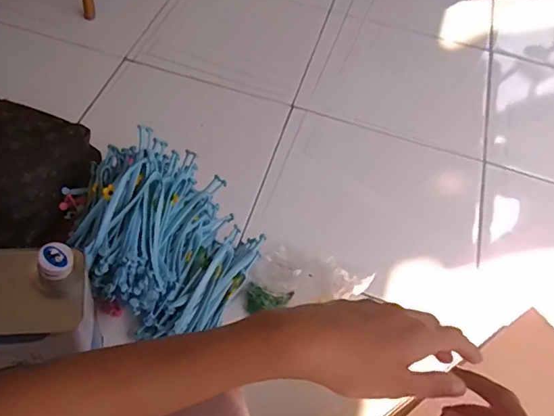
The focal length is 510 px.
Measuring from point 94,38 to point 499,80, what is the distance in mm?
941

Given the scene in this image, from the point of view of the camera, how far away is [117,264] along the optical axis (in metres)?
0.674

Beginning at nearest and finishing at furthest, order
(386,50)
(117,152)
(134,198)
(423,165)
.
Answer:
(134,198)
(117,152)
(423,165)
(386,50)

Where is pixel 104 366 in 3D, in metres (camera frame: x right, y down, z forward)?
(-0.098, 0.090, 0.272)

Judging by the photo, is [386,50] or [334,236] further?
[386,50]

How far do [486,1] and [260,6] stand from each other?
56.5cm

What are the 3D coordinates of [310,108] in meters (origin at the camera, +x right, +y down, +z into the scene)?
(0.059, -0.201, 1.079)

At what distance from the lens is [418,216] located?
3.250ft

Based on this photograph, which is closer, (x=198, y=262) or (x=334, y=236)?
(x=198, y=262)

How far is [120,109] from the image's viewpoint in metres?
1.055

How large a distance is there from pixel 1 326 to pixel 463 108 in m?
1.024

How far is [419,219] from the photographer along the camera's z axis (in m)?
0.985

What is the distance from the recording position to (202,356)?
28.1cm

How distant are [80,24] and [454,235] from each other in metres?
0.957

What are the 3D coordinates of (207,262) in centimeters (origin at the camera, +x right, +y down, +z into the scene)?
(-10.8, 8.4, 77.0)

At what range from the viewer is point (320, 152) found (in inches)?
39.69

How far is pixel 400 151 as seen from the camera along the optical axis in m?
1.055

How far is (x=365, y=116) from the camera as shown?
3.603 feet

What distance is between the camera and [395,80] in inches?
46.74

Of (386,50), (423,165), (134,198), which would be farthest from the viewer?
(386,50)

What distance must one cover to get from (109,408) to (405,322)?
17.9cm

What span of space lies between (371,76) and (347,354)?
3.167 ft

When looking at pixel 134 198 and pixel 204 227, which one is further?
pixel 204 227
